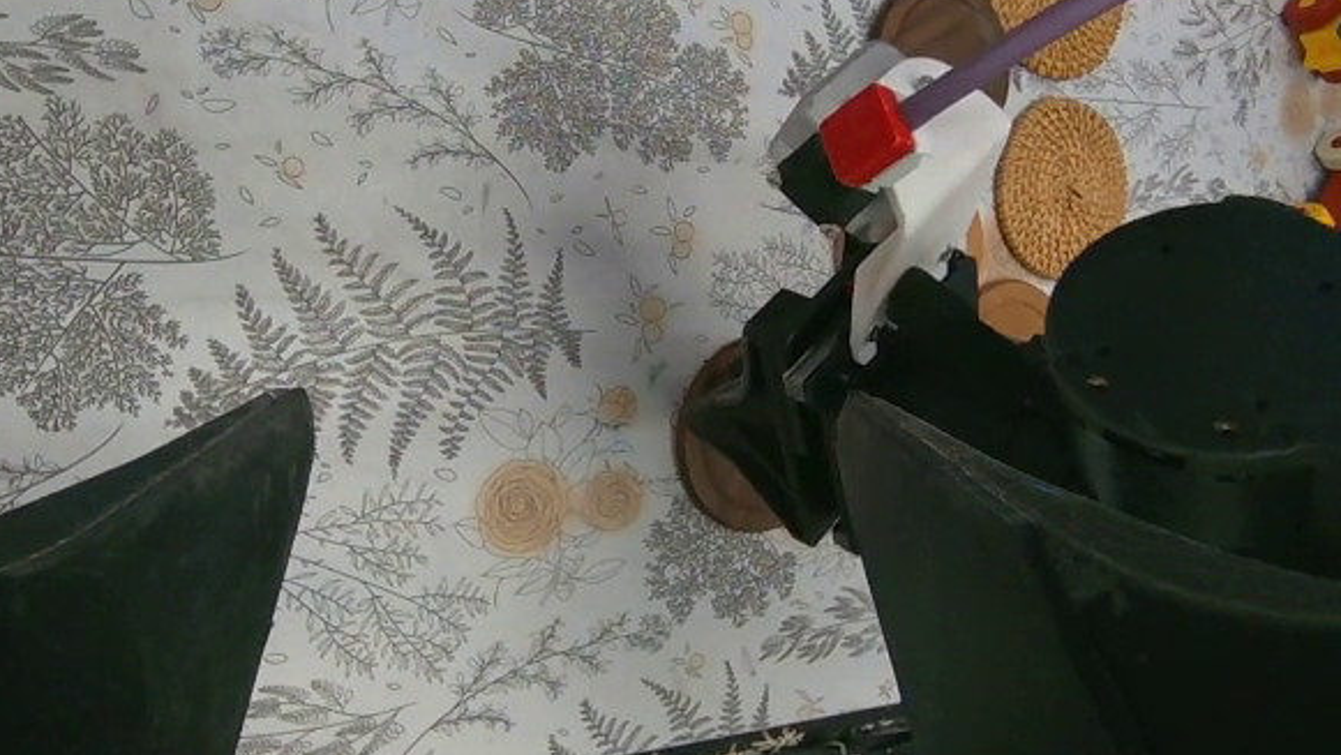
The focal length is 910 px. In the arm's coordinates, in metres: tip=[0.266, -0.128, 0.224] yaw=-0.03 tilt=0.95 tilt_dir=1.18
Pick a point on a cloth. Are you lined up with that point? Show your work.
Cloth: pixel (358, 72)
Where the gripper would land if lowered vertically: (331, 348)
Error right in the picture ~ 0.008 m
Error up in the picture ~ 0.101 m
Picture right, in the arm's axes = (cos(yaw), sin(yaw)) = (cos(-0.03), sin(-0.03)) = (1.000, -0.030)
Picture up, in the arm's axes = (-sin(yaw), cos(yaw)) = (0.030, 1.000)
Move = error right * picture right + error up * picture up = 0.008 * (1.000, -0.030) + 0.101 * (0.030, 1.000) = (0.011, 0.101) m
New position = tip + move = (0.266, -0.128) + (0.011, 0.101) = (0.277, -0.027) m
Length of the move = sqrt(0.011**2 + 0.101**2) = 0.102 m
Lined up (within 0.02 m)? 0.102 >= 0.02, so no
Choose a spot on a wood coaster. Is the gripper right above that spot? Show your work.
Wood coaster: pixel (938, 15)
Where the gripper would land if lowered vertically: (331, 348)
Error right in the picture ~ 0.283 m
Error up in the picture ~ 0.159 m
Picture right, in the arm's axes = (cos(yaw), sin(yaw)) = (cos(-0.03), sin(-0.03)) = (1.000, -0.030)
Picture up, in the arm's axes = (-sin(yaw), cos(yaw)) = (0.030, 1.000)
Move = error right * picture right + error up * picture up = 0.283 * (1.000, -0.030) + 0.159 * (0.030, 1.000) = (0.288, 0.151) m
New position = tip + move = (0.266, -0.128) + (0.288, 0.151) = (0.554, 0.023) m
Length of the move = sqrt(0.288**2 + 0.151**2) = 0.325 m
Lined up (within 0.02 m)? 0.325 >= 0.02, so no
